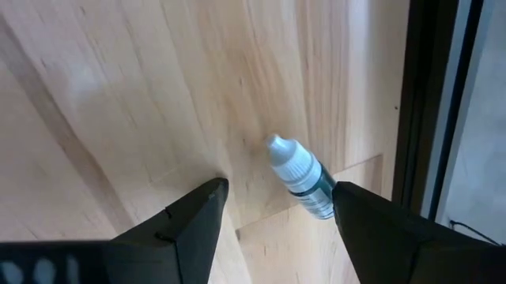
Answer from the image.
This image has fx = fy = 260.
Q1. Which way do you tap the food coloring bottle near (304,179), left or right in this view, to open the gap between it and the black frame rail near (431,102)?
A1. left

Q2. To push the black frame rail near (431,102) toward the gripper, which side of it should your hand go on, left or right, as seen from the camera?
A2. right

